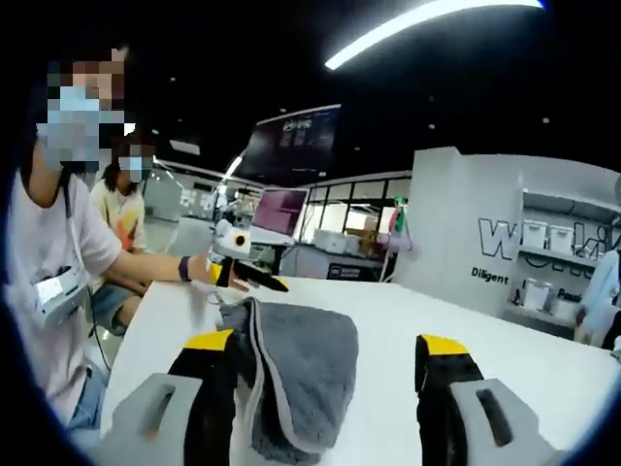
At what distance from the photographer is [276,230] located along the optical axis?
0.95m

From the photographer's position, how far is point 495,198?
1.91 meters

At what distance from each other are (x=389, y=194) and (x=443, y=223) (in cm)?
185.4

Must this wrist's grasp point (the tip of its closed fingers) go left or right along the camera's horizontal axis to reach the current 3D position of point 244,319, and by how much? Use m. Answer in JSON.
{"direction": "left", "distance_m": 0.127}

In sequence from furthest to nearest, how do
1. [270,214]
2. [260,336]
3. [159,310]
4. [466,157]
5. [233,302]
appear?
1. [466,157]
2. [270,214]
3. [233,302]
4. [159,310]
5. [260,336]

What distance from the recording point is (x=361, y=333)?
419mm

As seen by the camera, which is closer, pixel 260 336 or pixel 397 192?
pixel 260 336

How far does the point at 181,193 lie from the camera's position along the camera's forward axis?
16.796 feet

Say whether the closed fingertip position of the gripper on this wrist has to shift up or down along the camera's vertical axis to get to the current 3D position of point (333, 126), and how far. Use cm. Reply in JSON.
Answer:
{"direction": "up", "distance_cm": 54.1}

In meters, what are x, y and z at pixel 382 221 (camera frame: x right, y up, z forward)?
(1.217, 0.434, 4.095)

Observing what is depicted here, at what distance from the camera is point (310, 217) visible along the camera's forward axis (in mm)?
6125

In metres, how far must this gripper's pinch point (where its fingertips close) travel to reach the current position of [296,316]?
0.15

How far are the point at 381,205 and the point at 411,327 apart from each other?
12.923ft

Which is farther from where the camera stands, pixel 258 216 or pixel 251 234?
pixel 258 216

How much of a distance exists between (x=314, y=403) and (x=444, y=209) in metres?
2.84

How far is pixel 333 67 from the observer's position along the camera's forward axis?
56.20 inches

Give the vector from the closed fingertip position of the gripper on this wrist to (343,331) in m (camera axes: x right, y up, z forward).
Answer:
(0.016, -0.063, 0.128)

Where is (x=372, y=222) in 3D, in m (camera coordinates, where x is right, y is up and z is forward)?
(1.045, 0.433, 4.330)

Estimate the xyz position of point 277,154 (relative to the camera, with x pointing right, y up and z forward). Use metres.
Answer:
(-0.229, 0.434, 0.930)

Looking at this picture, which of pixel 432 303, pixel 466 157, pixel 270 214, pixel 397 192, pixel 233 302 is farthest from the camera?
pixel 397 192

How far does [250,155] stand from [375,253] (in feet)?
7.66

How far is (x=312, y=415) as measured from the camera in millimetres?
108

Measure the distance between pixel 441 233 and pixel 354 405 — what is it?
105.49 inches

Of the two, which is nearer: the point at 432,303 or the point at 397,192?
the point at 432,303

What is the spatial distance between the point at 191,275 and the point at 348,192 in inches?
193.83

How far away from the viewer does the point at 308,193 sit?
0.90 m

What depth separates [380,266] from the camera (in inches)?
111.67
